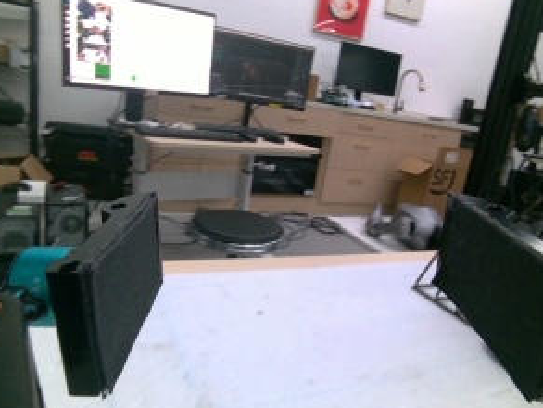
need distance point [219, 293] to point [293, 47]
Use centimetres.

Roughly 180.4 cm

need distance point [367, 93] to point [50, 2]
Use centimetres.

Roughly 251.2 cm

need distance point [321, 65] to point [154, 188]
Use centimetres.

Roughly 206.9 cm

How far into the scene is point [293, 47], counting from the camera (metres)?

Roughly 1.983 m

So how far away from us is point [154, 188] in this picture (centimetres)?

Roughly 194.5 cm

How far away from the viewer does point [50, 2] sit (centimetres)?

Roughly 250.5 cm

